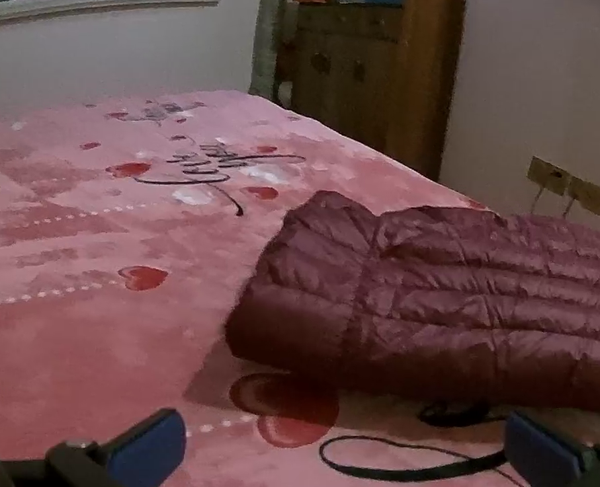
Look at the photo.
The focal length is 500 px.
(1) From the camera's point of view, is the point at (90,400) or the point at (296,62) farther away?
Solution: The point at (296,62)
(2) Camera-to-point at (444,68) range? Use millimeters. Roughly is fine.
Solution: 1699 millimetres
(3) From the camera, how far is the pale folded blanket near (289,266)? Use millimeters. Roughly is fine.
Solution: There isn't a pale folded blanket in this view.
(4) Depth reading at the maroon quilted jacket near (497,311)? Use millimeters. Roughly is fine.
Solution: 352 millimetres
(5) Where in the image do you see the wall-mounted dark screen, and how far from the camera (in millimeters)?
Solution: I can't spot any wall-mounted dark screen.
